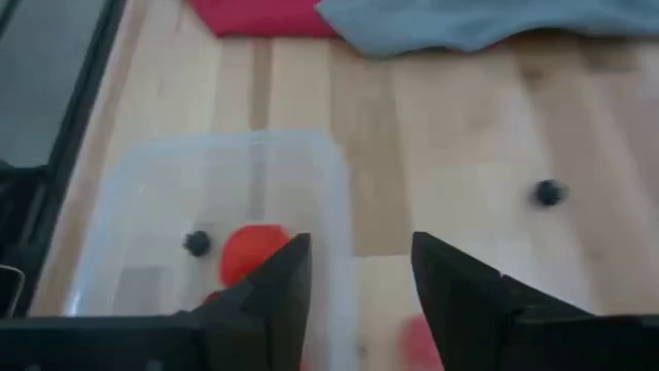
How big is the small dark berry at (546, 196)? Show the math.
True size ≈ 1.6 cm
Endpoints: (542, 206), (555, 180)
Size in pixels = √((555 - 542)² + (206 - 180)²) = 29 px
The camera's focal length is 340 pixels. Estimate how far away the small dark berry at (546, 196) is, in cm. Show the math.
Distance = focal length × true size / size in pixels = 340 × 1.6 / 29 = 18.8 cm
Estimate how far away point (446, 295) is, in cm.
8.1
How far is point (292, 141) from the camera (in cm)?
19.6
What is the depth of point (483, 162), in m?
0.207
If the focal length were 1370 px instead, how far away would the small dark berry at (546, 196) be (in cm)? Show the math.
Distance = focal length × true size / size in pixels = 1370 × 1.6 / 29 = 75.6 cm
